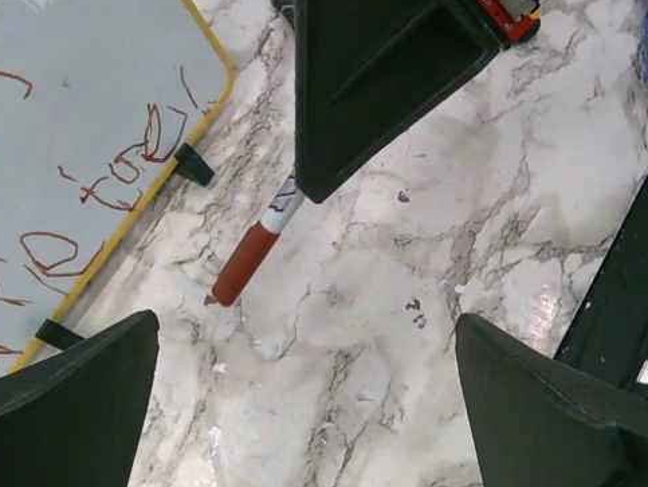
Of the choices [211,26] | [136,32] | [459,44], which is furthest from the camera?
[211,26]

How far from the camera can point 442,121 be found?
0.398m

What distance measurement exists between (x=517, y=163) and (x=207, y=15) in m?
0.277

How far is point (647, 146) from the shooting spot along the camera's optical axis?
1.269 ft

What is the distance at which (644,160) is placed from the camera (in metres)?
0.383

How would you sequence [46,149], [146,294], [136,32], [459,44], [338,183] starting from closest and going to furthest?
1. [459,44]
2. [338,183]
3. [46,149]
4. [136,32]
5. [146,294]

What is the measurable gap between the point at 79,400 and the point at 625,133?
0.415 metres

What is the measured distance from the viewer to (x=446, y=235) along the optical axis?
36.5cm

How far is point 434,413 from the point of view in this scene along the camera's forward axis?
0.323 meters

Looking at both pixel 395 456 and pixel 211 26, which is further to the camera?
pixel 211 26

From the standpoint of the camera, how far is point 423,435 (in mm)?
318

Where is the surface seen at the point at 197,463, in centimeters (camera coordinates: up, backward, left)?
(-13.4, -31.6, 7.7)

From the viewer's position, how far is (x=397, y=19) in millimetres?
162

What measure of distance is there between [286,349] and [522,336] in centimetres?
15.4

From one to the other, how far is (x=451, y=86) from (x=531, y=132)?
0.839 feet

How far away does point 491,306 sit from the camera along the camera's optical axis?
0.347 m

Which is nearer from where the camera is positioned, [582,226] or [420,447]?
[420,447]

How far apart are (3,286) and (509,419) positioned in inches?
11.57

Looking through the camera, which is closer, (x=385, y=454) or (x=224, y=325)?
(x=385, y=454)

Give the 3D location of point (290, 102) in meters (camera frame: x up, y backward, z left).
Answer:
(0.108, -0.407, 0.026)

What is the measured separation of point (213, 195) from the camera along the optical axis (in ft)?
1.248

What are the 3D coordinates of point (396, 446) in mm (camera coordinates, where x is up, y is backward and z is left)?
(-124, -317, -44)

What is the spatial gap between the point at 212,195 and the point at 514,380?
30.8cm
